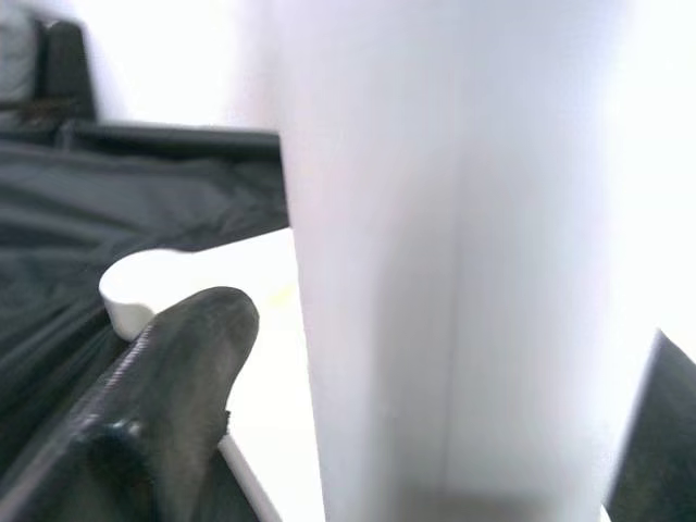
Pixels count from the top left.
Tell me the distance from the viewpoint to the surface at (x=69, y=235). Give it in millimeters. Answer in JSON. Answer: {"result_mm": 308}
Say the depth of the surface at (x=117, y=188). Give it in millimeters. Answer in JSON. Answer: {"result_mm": 368}
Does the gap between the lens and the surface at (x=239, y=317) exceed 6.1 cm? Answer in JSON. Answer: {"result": true}
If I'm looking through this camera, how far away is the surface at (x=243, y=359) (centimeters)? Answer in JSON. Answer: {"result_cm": 8.0}
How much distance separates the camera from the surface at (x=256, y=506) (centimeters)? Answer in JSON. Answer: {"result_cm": 15.9}
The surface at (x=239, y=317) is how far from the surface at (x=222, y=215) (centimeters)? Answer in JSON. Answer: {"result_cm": 29.4}
